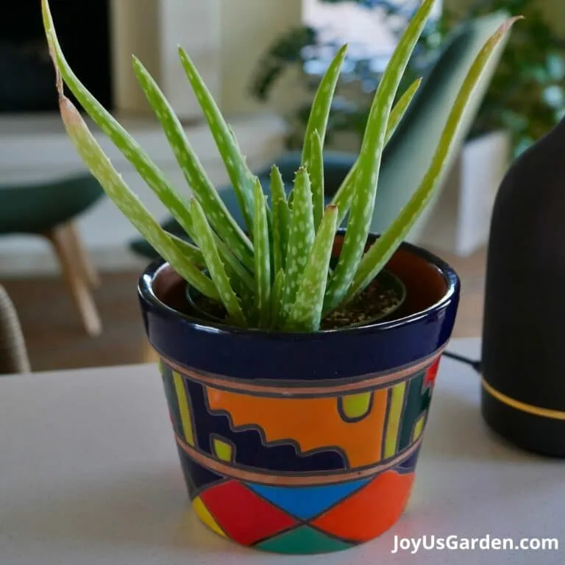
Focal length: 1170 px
Input: How far does the spot at pixel [202, 335] lie from the point of view of this shot? Report lengths in mm.
Output: 530
Input: how far between the ceramic talavera pot at pixel [302, 413] and the spot at pixel [305, 377]
Report lengths in mm.
Output: 20
Input: Distance from the black cord at pixel [464, 360] to the spot at pixel [554, 374]? Report lengths in mm.
Output: 123
Input: Relative to the camera, is the ceramic talavera pot nearer than the black cord?
Output: yes
Input: Tell which is farther away: the spot at pixel [554, 374] or the spot at pixel [305, 377].
Output: spot at pixel [554, 374]
Input: Need depth of the spot at pixel [354, 235] from the camera. Report lengths in mm.
Output: 560
